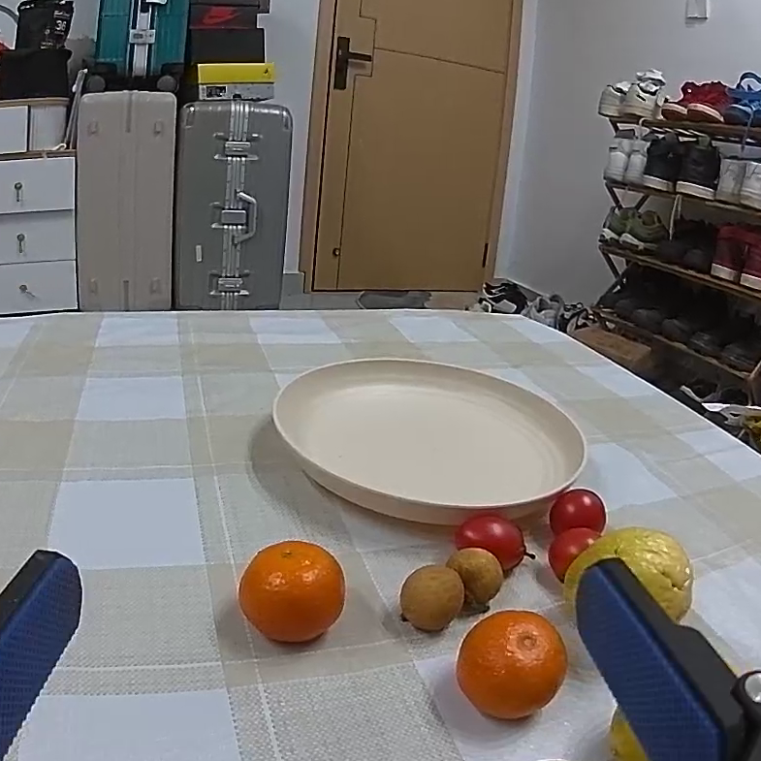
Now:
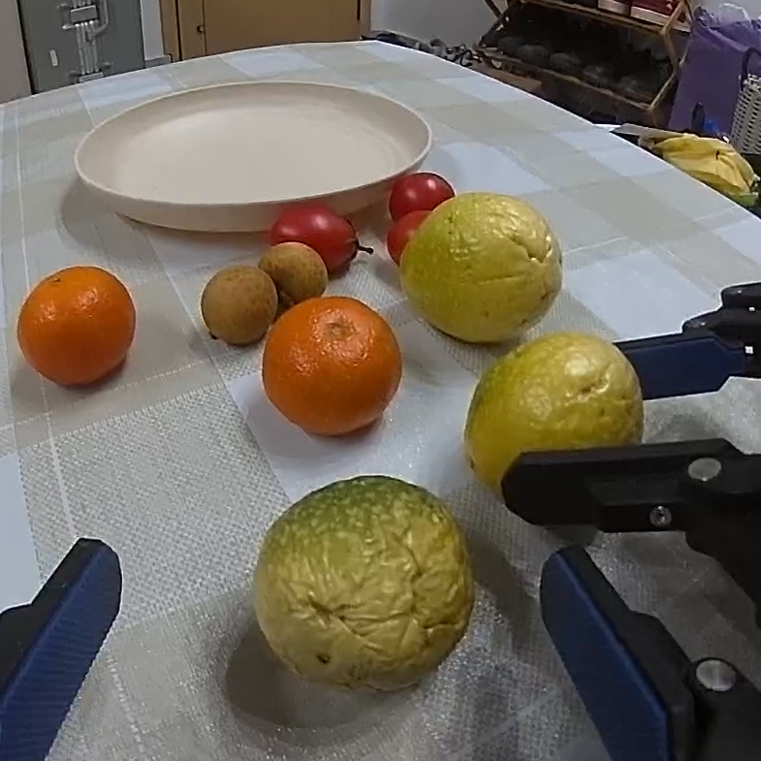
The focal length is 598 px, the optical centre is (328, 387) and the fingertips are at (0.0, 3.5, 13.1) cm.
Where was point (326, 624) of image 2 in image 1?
out of view
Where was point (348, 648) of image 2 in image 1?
out of view
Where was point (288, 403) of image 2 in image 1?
[477, 693]
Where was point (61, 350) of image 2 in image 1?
[283, 615]
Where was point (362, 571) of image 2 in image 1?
out of view
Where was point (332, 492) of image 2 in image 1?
out of view
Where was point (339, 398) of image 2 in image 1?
[521, 694]
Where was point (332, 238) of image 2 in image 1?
[508, 546]
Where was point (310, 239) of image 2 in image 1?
[491, 546]
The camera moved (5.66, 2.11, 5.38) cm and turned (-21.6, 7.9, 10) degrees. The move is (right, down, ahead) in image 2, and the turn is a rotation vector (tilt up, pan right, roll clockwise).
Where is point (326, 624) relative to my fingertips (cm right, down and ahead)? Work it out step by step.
Match in image 1: out of view, so can't triangulate
Estimated depth ~ 11.9 cm
Right of the camera ~ 0.0 cm
Down from the camera ~ 5.0 cm
From the fingertips = (right, down, depth) - fingertips = (0.0, 5.0, 11.9) - (0.0, 3.5, 13.1) = (0.0, 1.5, -1.2) cm
Is that point where the fingertips would close? maybe
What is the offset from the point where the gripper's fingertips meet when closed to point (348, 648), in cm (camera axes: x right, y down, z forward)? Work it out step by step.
Match in image 1: out of view, so can't triangulate
Estimated depth ~ 11.7 cm
Right of the camera ~ 0.4 cm
Down from the camera ~ 5.5 cm
From the fingertips = (right, down, depth) - fingertips = (0.4, 5.5, 11.7) - (0.0, 3.5, 13.1) = (0.4, 2.0, -1.4) cm
Is that point where the fingertips would close? maybe
